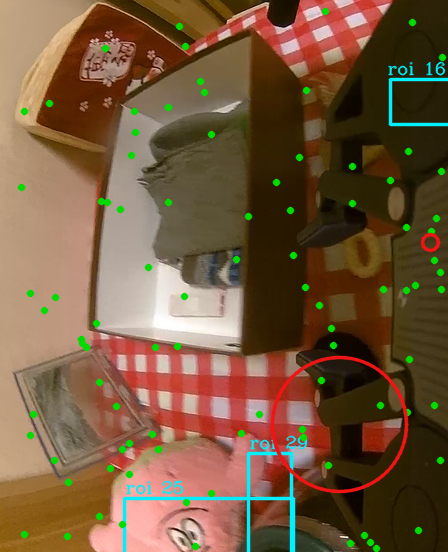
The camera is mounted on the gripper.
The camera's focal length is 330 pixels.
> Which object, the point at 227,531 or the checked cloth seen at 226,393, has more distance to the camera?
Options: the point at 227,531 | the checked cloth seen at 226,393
the checked cloth seen at 226,393
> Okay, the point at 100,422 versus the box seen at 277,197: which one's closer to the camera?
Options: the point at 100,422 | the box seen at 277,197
the box seen at 277,197
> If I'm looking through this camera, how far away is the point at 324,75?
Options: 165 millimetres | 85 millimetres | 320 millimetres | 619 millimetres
320 millimetres
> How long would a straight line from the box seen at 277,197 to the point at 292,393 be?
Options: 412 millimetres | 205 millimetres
205 millimetres
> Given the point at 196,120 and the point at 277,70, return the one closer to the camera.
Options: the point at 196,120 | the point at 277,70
the point at 277,70
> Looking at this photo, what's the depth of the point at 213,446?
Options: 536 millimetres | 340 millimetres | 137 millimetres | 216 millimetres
340 millimetres
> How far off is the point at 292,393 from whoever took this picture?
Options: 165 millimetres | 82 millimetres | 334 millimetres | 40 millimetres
334 millimetres
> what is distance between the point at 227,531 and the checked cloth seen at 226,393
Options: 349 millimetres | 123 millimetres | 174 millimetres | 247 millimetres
174 millimetres
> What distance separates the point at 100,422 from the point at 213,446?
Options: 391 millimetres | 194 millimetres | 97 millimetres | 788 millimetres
194 millimetres
